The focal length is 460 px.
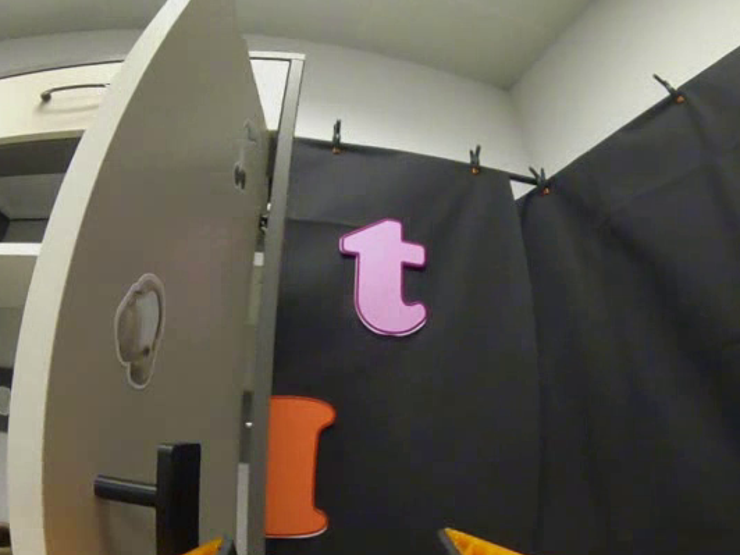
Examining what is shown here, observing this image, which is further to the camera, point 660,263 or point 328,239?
point 328,239

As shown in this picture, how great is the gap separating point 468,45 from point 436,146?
2.439 feet

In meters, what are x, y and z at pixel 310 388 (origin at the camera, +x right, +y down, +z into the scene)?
(-0.110, 0.238, 0.810)

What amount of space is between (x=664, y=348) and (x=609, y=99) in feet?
4.004

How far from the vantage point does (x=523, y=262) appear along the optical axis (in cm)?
101.9

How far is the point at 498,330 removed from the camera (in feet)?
3.038

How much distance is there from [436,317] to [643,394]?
17.99 inches

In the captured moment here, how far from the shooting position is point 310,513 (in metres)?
0.703

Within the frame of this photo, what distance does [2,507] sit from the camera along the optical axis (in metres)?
0.437

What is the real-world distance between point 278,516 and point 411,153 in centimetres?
101.3

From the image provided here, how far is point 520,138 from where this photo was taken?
1.931m

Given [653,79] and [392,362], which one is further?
[653,79]

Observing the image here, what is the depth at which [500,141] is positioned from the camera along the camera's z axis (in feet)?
6.189

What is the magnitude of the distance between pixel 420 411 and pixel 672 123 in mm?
859

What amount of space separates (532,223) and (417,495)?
0.785 metres

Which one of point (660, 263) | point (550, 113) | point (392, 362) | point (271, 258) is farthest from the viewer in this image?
point (550, 113)

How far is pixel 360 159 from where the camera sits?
109.1 cm

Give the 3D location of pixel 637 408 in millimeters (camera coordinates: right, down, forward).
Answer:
(491, 246, 664)

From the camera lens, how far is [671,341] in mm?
645

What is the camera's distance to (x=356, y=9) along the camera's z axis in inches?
67.89

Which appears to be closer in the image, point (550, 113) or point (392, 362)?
point (392, 362)

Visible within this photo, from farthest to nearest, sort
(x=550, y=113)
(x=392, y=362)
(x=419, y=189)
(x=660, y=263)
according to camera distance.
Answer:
(x=550, y=113), (x=419, y=189), (x=392, y=362), (x=660, y=263)

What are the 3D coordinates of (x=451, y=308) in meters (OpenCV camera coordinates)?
(0.175, 0.072, 0.936)
